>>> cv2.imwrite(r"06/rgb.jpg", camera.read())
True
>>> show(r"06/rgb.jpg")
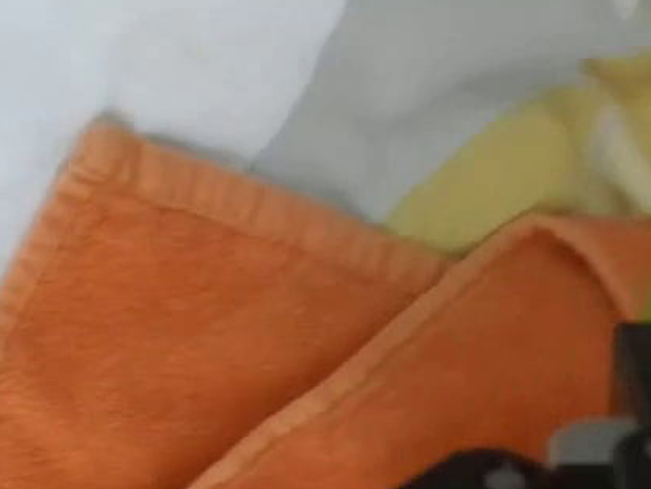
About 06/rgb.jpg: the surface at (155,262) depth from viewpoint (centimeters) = 29.0
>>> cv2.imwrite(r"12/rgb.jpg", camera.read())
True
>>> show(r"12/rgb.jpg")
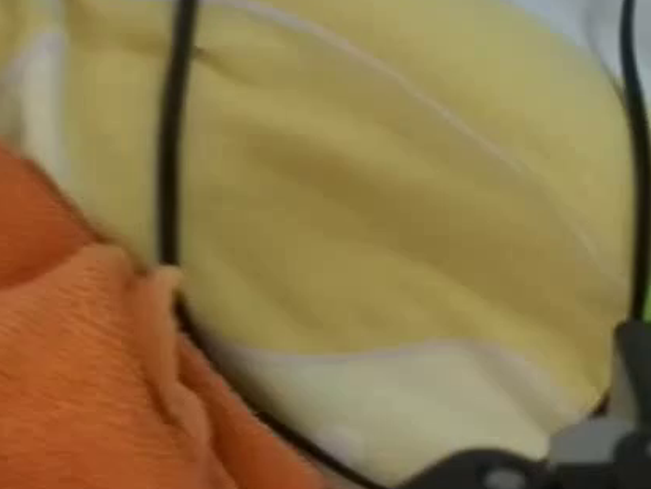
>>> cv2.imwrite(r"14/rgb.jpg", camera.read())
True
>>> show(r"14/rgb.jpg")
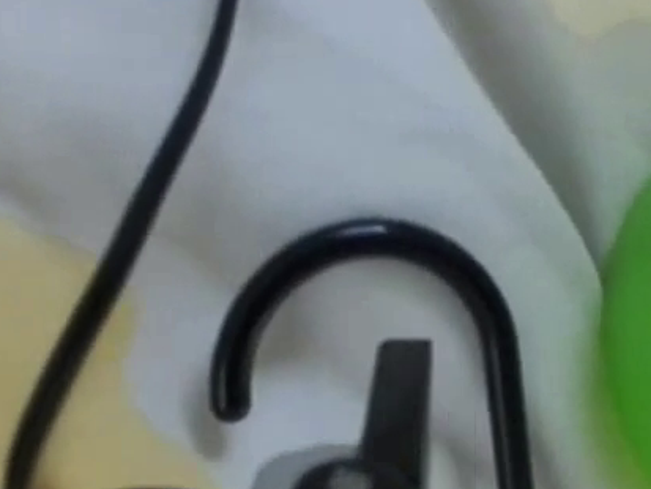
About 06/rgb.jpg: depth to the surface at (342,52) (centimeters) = 28.8
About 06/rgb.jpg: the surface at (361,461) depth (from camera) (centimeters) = 29.5
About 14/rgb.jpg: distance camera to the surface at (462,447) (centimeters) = 22.2
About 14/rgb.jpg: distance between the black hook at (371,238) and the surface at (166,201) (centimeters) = 3.6
